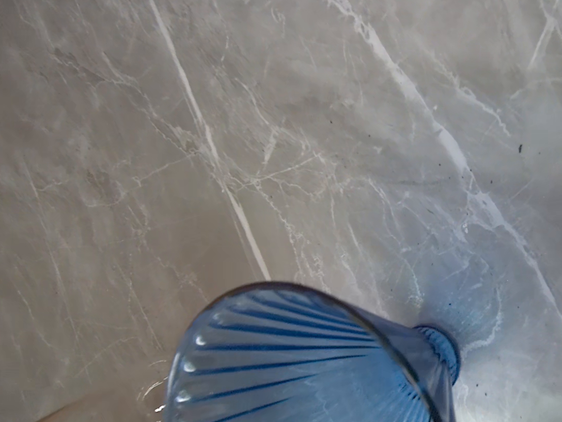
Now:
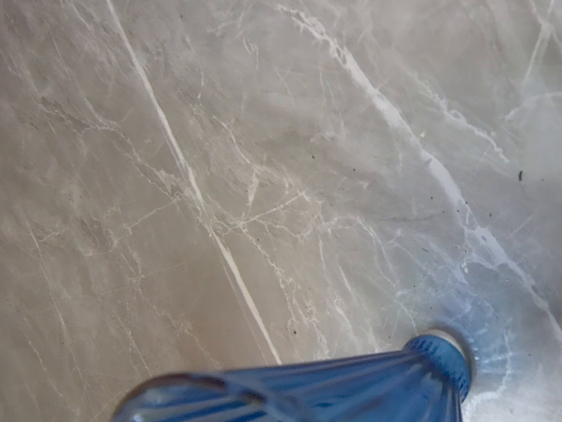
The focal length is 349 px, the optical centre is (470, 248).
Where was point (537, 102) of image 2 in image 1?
[539, 85]
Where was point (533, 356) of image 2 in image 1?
[521, 308]
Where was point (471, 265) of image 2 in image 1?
[471, 226]
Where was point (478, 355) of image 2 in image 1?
[471, 307]
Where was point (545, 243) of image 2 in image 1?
[538, 209]
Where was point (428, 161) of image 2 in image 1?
[439, 131]
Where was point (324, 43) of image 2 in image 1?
[350, 18]
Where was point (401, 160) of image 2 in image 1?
[414, 129]
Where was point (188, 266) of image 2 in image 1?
[197, 219]
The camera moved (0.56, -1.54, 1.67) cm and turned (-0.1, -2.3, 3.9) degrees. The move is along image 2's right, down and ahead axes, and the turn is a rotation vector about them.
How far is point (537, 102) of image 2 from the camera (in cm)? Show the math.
In image 1: (539, 85)
Lens distortion: small, but non-square pixels can throw off triangulation
Depth ≈ 11.6 cm
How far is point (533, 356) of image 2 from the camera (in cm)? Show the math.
In image 1: (521, 308)
Lens distortion: small, but non-square pixels can throw off triangulation
Depth ≈ 12.7 cm
